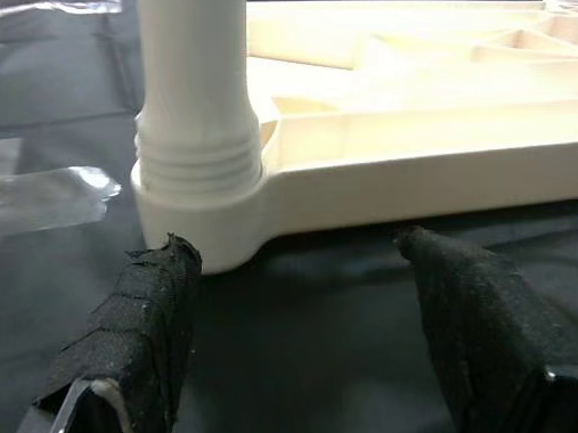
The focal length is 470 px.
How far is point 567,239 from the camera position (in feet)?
0.72

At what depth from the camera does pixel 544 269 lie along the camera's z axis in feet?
0.66

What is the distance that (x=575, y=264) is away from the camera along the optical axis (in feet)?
0.68

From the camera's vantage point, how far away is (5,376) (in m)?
0.15

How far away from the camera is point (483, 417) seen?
0.07 m

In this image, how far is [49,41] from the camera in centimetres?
45.0

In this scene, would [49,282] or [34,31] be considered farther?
[34,31]

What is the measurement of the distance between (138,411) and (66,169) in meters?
0.22

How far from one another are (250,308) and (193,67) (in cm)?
8.9

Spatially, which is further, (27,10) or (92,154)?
(27,10)

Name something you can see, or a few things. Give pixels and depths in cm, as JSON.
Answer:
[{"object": "corner socket", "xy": [194, 196], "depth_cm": 16.2}]

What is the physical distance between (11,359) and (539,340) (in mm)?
157

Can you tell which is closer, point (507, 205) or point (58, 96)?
point (507, 205)

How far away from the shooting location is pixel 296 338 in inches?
6.49

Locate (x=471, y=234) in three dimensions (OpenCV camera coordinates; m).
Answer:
(0.086, 0.008, 0.220)

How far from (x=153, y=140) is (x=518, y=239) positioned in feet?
0.56

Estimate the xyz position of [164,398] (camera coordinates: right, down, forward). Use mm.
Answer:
(-20, 29, 74)

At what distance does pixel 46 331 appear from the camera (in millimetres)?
162
